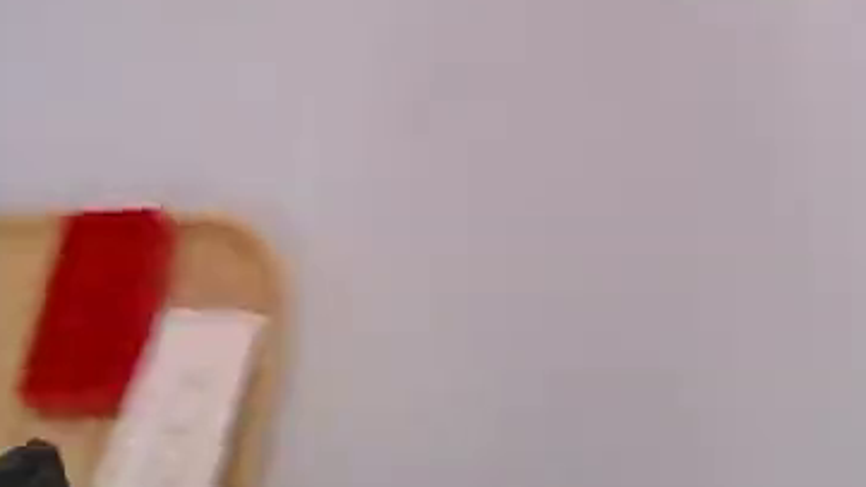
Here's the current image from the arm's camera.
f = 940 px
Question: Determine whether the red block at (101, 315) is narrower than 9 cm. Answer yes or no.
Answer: Yes

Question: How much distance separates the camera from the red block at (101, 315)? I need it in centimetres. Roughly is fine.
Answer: Approx. 29 cm

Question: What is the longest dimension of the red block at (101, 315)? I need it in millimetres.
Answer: Approx. 68 mm

